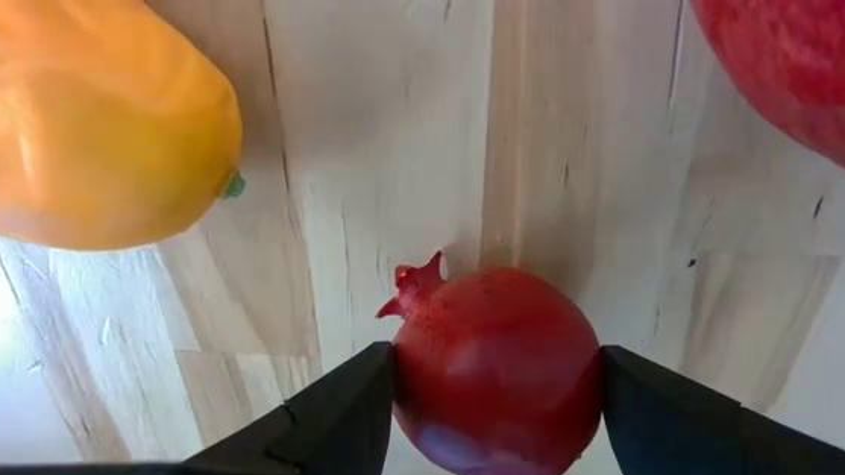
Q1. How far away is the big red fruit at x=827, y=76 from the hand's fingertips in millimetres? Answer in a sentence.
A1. The straight-line distance between the gripper tips and the big red fruit at x=827, y=76 is 77 mm.

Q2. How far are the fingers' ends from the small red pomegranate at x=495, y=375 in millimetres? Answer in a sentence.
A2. The small red pomegranate at x=495, y=375 lies roughly 16 mm from the fingertips.

